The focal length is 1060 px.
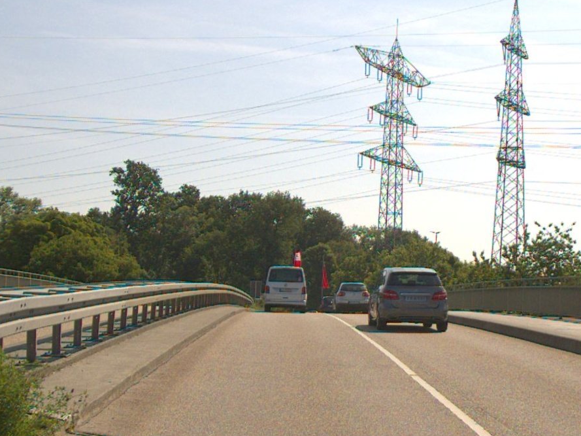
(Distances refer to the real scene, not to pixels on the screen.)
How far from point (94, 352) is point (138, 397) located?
3.14 m

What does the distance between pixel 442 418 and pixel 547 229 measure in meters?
61.5

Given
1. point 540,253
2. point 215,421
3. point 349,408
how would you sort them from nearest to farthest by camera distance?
point 215,421, point 349,408, point 540,253

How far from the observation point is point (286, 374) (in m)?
13.6

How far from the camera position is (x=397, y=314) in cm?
2534

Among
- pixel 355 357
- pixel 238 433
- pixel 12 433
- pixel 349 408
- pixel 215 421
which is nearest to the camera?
pixel 12 433

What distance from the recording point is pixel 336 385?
12470mm

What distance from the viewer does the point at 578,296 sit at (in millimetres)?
30076

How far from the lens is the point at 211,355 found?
16.1m

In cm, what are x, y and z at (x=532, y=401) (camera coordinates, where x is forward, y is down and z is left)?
(1134, 190, -263)

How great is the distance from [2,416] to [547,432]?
483 cm

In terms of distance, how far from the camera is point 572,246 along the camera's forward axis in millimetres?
68783

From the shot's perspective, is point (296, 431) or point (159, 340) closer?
point (296, 431)

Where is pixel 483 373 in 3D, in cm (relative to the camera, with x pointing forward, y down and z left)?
(1440, 204, -266)

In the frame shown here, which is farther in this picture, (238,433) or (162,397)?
(162,397)

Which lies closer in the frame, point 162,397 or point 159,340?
point 162,397

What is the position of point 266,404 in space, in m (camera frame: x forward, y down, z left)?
(10.54, 1.78, 0.24)

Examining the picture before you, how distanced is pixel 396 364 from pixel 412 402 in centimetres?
440

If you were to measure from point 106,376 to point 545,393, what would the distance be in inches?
196

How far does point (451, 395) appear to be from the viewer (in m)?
11.8

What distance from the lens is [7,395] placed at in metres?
6.56

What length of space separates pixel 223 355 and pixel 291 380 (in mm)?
3488

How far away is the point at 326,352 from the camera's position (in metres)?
17.4
